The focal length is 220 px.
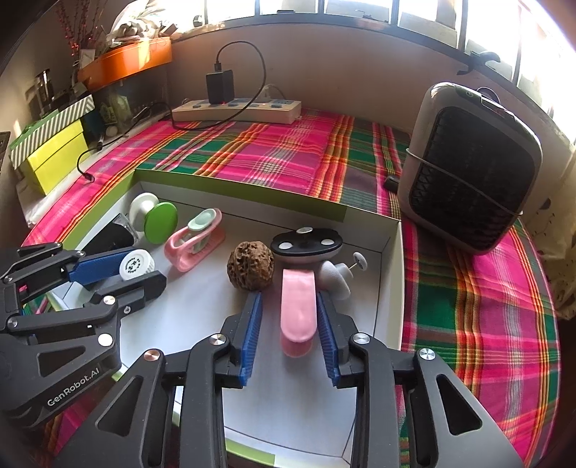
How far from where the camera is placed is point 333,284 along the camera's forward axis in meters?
0.12

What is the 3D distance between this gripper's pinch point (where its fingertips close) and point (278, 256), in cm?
2.8

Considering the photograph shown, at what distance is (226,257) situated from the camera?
152 millimetres

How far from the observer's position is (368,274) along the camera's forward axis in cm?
14.5

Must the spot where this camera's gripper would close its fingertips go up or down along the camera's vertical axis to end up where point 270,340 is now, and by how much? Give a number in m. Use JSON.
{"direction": "down", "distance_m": 0.019}

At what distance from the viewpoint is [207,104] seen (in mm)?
355

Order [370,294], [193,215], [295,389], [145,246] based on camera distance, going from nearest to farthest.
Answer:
[295,389]
[370,294]
[145,246]
[193,215]

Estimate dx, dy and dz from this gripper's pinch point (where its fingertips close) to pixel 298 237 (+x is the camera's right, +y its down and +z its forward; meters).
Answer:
(0.007, -0.039, 0.015)

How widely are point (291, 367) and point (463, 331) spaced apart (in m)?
0.13

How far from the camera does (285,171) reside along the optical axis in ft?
0.74

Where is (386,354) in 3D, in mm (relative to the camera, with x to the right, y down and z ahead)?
(36, 40, 66)

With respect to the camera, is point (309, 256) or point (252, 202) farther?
point (252, 202)

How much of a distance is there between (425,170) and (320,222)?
9.6 cm

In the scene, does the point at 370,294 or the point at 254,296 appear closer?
the point at 254,296

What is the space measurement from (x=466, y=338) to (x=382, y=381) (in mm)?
118

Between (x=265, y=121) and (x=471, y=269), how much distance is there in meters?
0.35

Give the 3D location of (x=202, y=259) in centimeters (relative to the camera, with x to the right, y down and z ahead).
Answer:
(-6.0, 1.3, 15.0)

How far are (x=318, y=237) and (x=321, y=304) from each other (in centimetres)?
5.1

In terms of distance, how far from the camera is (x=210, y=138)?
292 mm

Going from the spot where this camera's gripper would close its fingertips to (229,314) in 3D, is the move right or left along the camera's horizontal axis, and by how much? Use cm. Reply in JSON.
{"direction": "left", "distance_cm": 3.5}

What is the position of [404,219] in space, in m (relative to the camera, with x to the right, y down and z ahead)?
(0.109, -0.021, 0.185)

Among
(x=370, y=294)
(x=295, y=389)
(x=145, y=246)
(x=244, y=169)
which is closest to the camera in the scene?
(x=295, y=389)

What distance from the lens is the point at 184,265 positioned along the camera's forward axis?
0.456 feet

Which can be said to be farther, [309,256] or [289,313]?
[309,256]

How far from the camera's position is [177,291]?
133mm

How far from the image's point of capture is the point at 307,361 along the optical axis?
109 mm

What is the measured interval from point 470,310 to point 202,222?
0.21 metres
